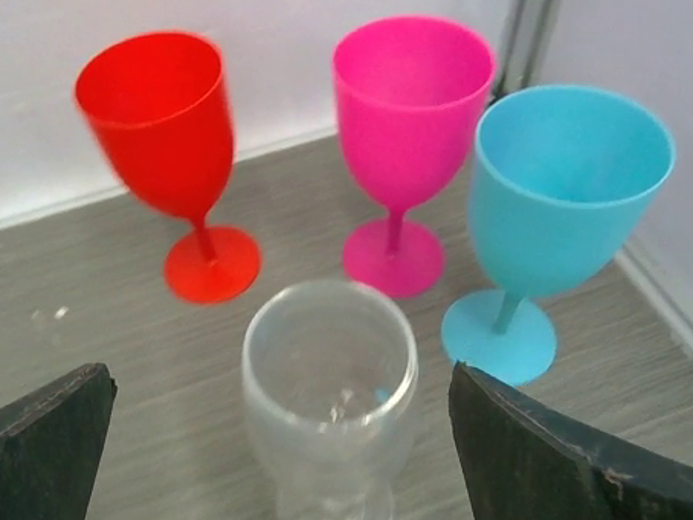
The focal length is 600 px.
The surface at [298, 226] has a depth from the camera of 0.475 meters.
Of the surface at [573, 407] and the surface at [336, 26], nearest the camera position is the surface at [573, 407].
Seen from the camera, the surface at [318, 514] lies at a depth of 0.333 meters.
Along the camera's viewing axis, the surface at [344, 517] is 0.333 meters out.
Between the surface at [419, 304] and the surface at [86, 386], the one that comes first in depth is the surface at [86, 386].
